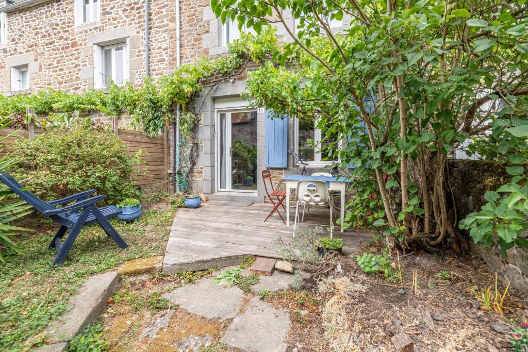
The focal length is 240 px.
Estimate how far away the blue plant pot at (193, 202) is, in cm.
503.9
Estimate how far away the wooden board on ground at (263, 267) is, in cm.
244.2
